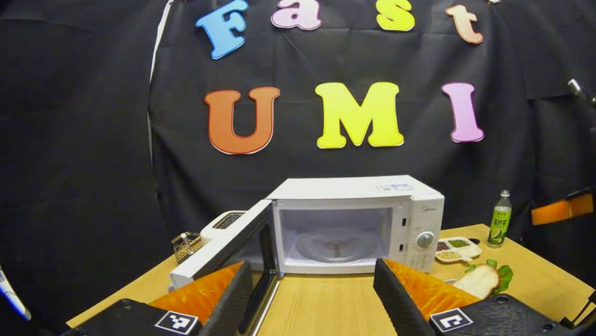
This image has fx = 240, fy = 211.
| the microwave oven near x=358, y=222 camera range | 67.0 cm |
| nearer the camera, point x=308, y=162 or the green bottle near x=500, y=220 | the green bottle near x=500, y=220 |
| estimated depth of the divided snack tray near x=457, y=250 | 54.2 cm |
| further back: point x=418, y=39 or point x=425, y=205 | point x=418, y=39 |
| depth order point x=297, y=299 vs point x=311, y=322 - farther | point x=297, y=299 |
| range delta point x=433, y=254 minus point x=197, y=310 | 37.1 cm |
